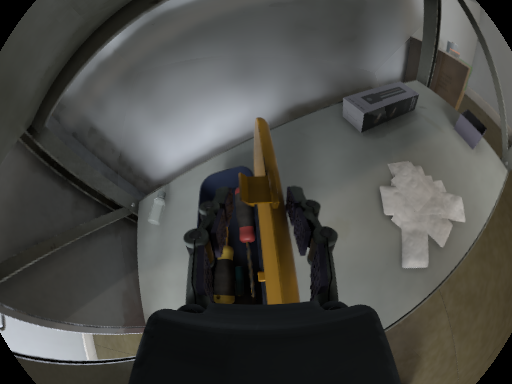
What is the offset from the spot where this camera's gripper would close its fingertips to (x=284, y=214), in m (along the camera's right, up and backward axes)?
(0.020, -0.005, -0.003)

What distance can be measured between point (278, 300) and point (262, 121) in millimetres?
191

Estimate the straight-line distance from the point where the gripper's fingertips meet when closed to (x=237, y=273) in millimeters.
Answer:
176

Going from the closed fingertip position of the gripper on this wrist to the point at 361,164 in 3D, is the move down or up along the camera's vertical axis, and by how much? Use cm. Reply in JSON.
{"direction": "up", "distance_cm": 6.9}

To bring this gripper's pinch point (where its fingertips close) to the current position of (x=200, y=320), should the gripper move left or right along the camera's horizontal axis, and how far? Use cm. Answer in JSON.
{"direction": "left", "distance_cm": 1.9}

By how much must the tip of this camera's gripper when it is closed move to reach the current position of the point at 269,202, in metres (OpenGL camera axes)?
(0.008, 0.005, -0.001)

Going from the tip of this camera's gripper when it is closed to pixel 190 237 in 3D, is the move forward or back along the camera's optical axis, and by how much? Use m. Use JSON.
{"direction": "back", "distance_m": 0.049}

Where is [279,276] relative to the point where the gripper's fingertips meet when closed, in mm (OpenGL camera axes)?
(14, -47, 25)

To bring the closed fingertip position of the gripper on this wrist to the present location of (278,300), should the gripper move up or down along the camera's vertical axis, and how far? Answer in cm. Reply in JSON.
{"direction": "down", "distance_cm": 7.0}

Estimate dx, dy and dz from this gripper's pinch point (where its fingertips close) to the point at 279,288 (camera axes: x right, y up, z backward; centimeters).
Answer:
(1.4, -5.6, 2.7)

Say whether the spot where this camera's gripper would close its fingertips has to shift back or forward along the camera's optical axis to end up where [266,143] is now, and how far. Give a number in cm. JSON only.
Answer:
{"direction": "forward", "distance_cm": 4.3}

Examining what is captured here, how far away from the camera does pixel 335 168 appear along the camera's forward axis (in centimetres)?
32.3

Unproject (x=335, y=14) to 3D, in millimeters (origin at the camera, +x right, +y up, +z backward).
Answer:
(229, 511, -281)

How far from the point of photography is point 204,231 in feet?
0.317

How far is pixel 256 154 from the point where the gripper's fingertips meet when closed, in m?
0.119

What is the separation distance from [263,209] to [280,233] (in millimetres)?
62

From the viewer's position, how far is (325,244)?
3.42 inches

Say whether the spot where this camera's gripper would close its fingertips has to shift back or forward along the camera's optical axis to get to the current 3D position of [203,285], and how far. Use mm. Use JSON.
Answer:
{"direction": "back", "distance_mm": 74}

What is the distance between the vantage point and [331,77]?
0.468 m

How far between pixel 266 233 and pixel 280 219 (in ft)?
0.142
